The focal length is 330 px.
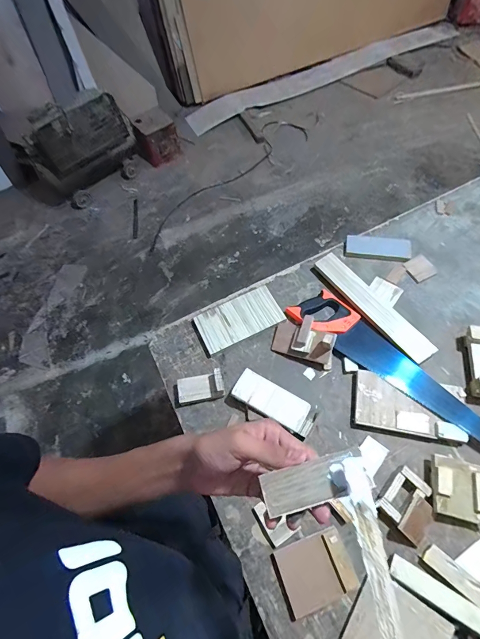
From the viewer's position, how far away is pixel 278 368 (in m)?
0.79

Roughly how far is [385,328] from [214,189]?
6.318ft

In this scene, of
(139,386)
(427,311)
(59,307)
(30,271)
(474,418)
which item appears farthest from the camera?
(30,271)

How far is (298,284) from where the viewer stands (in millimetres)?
900

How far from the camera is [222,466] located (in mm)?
303

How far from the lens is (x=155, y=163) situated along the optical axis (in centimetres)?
263.2

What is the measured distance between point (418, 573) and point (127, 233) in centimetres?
222.5

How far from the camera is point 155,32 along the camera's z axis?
2040 mm

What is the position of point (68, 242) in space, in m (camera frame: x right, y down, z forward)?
(-1.221, -0.550, 2.345)

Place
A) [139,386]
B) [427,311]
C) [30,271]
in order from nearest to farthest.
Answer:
[427,311] < [139,386] < [30,271]

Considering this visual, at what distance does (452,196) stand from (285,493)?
1101 millimetres

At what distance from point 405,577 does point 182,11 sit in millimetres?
2962

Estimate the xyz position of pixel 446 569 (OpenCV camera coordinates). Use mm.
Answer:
(355, 430, 566)

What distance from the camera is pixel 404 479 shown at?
634 millimetres

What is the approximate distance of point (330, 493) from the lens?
0.895 ft

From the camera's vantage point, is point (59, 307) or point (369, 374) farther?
point (59, 307)

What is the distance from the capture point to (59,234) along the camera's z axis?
2.38m

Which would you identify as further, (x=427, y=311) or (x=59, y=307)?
(x=59, y=307)

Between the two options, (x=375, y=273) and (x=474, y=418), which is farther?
(x=375, y=273)

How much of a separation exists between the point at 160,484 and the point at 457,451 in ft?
2.05

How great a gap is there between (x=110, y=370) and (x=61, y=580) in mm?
1682

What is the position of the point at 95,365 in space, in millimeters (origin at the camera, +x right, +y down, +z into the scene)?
(-802, 254, 1828)

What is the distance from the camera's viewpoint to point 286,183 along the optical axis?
2327mm
